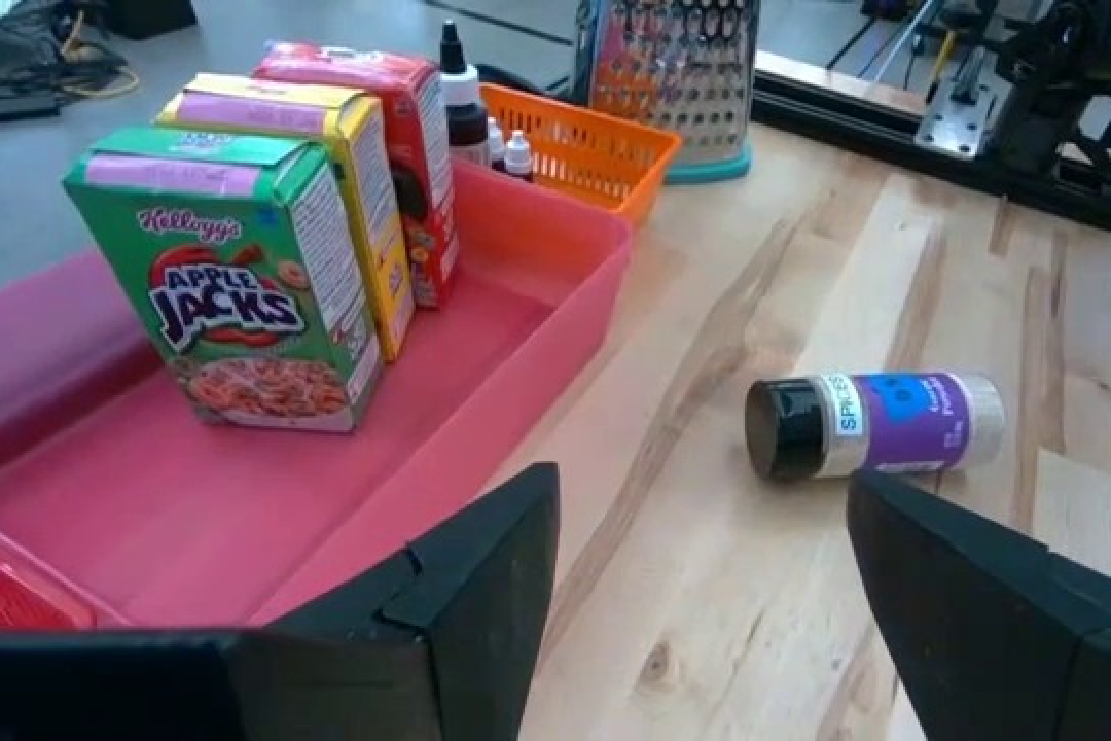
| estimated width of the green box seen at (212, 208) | 9.2 cm |
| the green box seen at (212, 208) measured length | 13.2 cm |
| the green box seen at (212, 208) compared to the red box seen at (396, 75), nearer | The green box |
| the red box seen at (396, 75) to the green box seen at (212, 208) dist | 11.0 cm |
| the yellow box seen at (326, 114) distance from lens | 25.6 cm |
